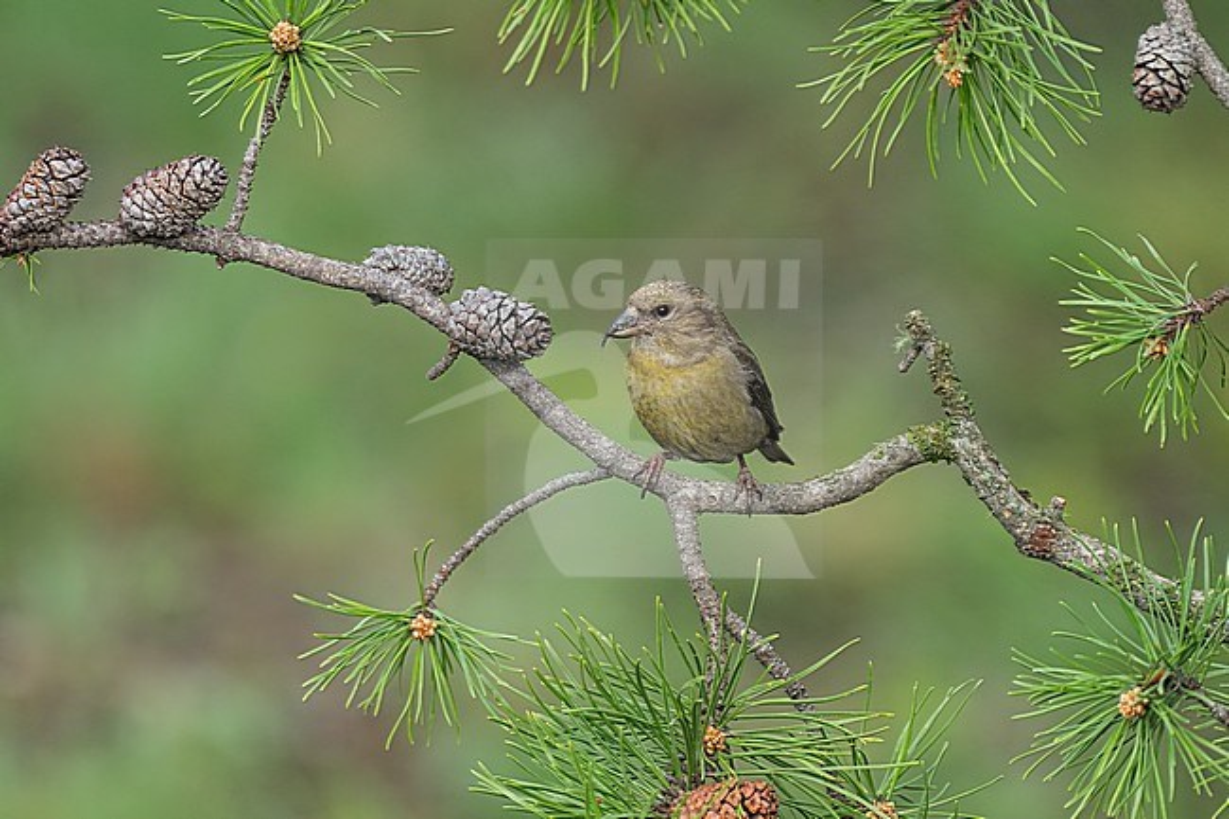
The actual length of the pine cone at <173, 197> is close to 6 centimetres.
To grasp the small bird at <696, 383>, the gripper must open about 8 centimetres.
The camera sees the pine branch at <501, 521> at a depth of 138 centimetres.
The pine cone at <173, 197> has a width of 3 centimetres.
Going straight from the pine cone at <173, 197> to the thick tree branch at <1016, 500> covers 44 centimetres.
